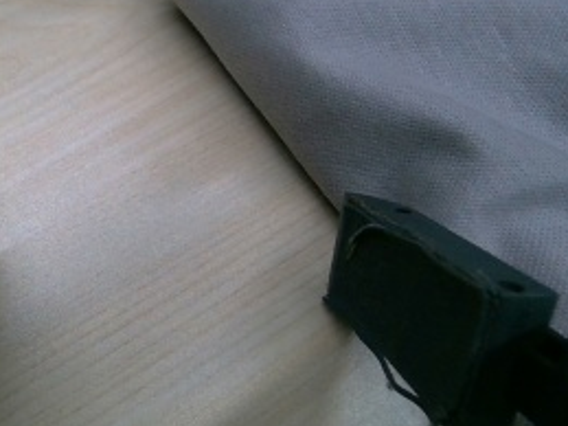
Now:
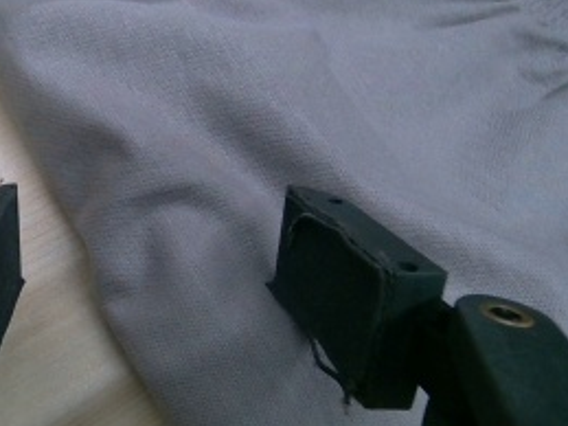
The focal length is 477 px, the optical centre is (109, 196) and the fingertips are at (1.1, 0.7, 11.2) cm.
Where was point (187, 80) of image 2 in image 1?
[513, 60]
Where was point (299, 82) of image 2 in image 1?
out of view
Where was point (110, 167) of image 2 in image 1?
[441, 170]
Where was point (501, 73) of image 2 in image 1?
out of view
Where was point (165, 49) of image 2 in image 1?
[481, 26]
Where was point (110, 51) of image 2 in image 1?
[409, 35]
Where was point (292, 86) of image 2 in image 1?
out of view
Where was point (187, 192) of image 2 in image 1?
[555, 194]
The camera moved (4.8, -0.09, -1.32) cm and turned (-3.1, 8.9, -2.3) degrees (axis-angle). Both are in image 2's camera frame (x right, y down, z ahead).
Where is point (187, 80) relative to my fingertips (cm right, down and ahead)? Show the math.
Match in image 1: (513, 60)
Lens distortion: small
Without the rotation = (513, 60) rotated by (3.1, -8.9, 2.3) degrees = (409, 62)
Parallax in x = 409 − 187 = 222 px
Pixels from centre = 409 − 109 = 300 px
Depth = (focal length × move right − pixels from centre × move ahead) ÷ parallax = (477 × 4.8 − 300 × (-1.32)) ÷ 222 = (2289.6 − (-396)) ÷ 222 = 2685.6 ÷ 222 = 12.1 cm
Right of the camera = (x − centre x) × depth ÷ focal length = (187 − 109) × 12.1 ÷ 477 = 2.0 cm
Down from the camera = (y − centre y) × depth ÷ focal length = (80 − 196) × 12.1 ÷ 477 = -2.9 cm
From the fingertips = (right, down, depth) − fingertips = (2.0, -2.9, 12.1) − (1.1, 0.7, 11.2) = (0.9, -3.6, 0.9) cm
If I closed now, would that point be between the fingertips? no
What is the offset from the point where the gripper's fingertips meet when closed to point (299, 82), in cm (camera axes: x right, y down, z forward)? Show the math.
Match in image 1: out of view, so can't triangulate
Depth by eye ≈ 11.2 cm
Right of the camera = (x − centre x) × depth ÷ focal length = (299 − 109) × 11.2 ÷ 477 = 4.5 cm
Down from the camera = (y − centre y) × depth ÷ focal length = (82 − 196) × 11.2 ÷ 477 = -2.7 cm
From the fingertips = (right, down, depth) − fingertips = (4.5, -2.7, 11.2) − (1.1, 0.7, 11.2) = (3.4, -3.4, 0.0) cm
If I closed now, would that point be between the fingertips? no
